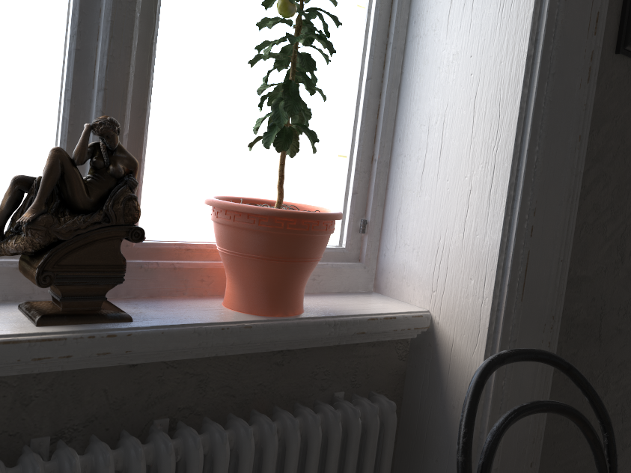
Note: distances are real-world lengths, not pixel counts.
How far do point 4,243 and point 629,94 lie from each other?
4.47 ft

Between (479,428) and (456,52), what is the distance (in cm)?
81

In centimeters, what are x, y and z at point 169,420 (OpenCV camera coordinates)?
(-26, 32, 120)

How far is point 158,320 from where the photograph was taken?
1.14 metres

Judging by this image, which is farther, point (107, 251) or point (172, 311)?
point (172, 311)

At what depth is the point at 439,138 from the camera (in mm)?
1476

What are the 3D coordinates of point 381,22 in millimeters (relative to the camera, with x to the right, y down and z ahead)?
(157, -509, 1560)

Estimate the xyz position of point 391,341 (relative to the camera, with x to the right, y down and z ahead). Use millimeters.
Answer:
(171, 237, 1493)

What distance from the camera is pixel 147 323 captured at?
112 cm

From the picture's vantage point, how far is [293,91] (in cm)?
127

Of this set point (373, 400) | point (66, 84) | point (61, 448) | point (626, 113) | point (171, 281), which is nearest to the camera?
point (61, 448)

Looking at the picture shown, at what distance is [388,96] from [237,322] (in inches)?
27.4

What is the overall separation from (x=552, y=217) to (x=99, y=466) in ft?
3.19

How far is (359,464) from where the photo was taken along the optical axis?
1391 mm

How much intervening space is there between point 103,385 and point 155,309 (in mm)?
159

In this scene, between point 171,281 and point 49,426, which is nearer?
point 49,426

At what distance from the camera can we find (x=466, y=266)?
4.59 ft

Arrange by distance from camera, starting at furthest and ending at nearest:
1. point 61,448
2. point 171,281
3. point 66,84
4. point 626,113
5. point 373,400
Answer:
point 626,113 > point 373,400 > point 171,281 > point 66,84 > point 61,448

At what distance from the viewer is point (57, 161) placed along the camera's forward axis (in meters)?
1.04

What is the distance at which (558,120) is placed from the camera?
133 cm

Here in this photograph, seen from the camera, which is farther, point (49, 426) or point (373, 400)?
point (373, 400)

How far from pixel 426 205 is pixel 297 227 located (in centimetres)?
41

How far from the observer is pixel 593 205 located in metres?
1.51
